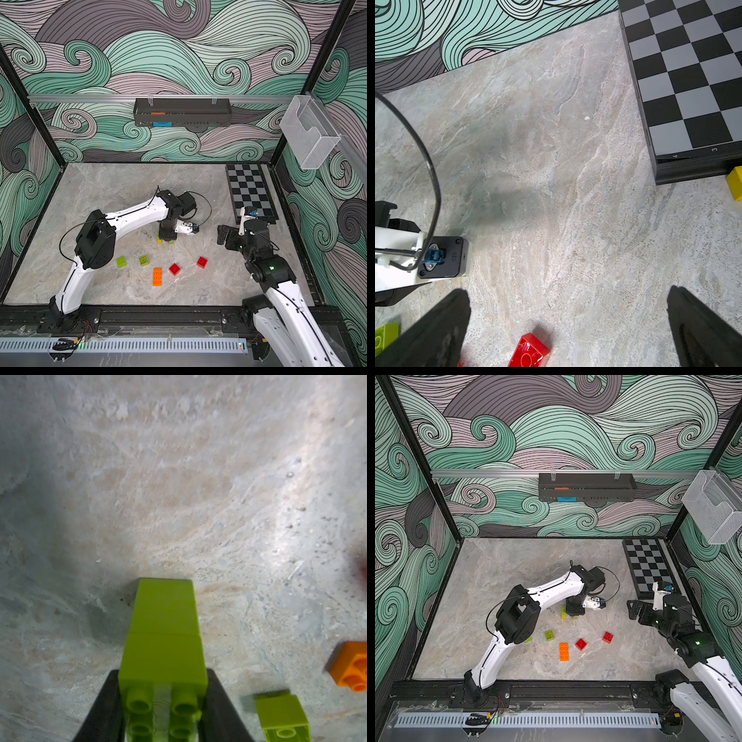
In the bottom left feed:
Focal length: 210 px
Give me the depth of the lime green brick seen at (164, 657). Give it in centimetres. The distance from the camera to the lime green brick seen at (164, 657) is 7.6 cm.
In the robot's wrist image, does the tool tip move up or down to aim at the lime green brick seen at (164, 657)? For the jaws to point directly at the lime green brick seen at (164, 657), the camera frame direction is up.
